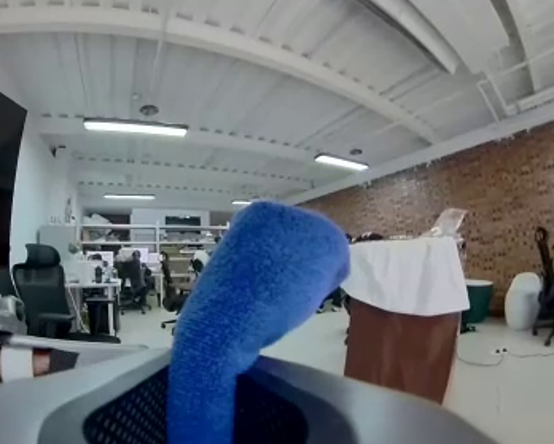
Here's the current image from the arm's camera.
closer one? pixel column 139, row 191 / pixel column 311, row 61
pixel column 311, row 61

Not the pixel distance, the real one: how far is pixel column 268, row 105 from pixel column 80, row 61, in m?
2.09

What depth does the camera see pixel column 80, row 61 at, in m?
1.47

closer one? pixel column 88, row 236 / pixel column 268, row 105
pixel column 268, row 105

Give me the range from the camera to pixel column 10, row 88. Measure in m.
1.19

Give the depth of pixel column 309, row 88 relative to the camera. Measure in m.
2.56

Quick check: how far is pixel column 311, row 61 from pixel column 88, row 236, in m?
4.32

